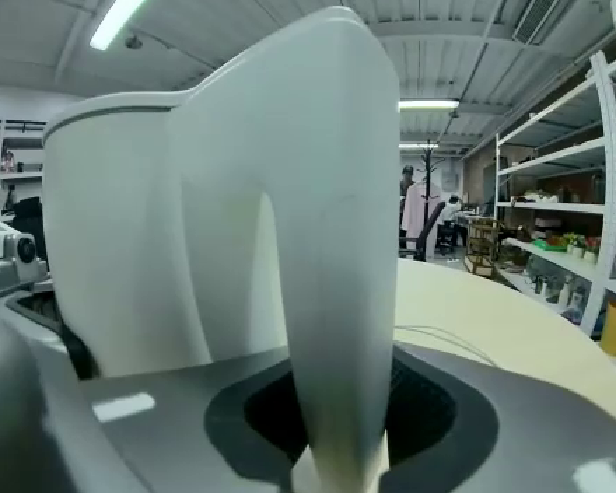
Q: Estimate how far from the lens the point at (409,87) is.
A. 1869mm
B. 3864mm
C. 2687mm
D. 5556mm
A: C
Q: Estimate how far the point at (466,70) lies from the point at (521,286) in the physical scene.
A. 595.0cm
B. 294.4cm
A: B
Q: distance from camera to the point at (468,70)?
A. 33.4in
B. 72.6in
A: B
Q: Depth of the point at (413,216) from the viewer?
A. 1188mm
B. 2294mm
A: B
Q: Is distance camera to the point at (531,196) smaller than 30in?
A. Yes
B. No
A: B
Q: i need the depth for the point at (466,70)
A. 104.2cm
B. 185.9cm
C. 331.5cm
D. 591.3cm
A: B
